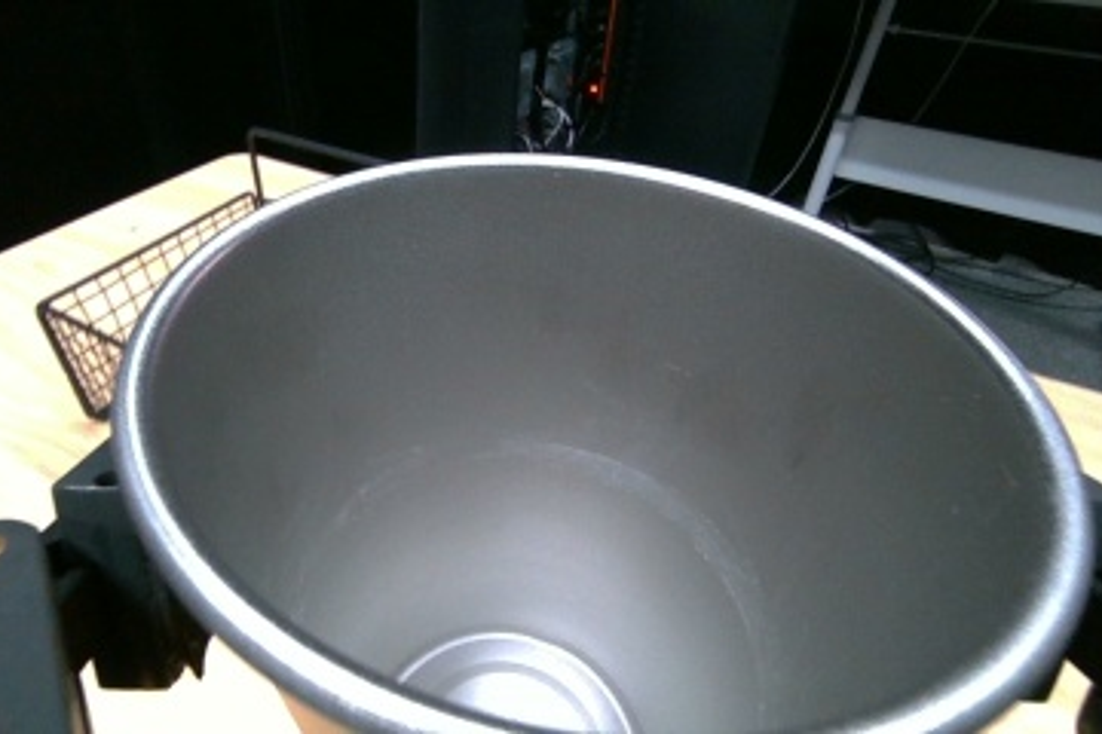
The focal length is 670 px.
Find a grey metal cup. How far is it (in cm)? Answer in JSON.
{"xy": [604, 506], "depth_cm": 13.2}
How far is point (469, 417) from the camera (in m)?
0.125
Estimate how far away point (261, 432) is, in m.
0.088
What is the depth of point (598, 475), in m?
0.130
